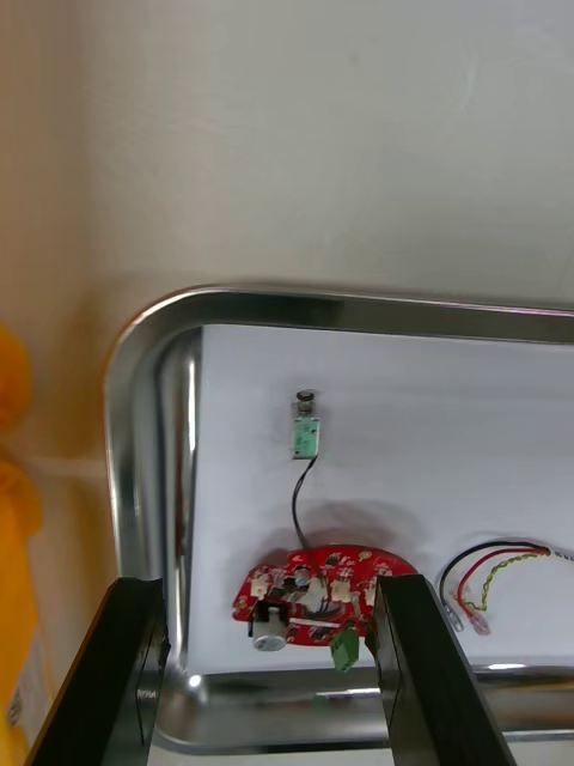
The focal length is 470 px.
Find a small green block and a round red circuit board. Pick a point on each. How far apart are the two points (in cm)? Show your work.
Small green block: at (346, 648), depth: about 24.1 cm
Round red circuit board: at (352, 578), depth: about 21.9 cm
Gap in the image plane: about 4.6 cm
Depth gap = 24.1 - 21.9 = 2.2 cm
Straight-line distance = sqrt(gap in the image plane^2 + depth gap^2) = sqrt(4.6^2 + 2.2^2) = 5.1 cm
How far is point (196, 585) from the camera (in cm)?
23.1
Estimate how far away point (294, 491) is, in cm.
21.0
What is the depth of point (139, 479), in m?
0.17
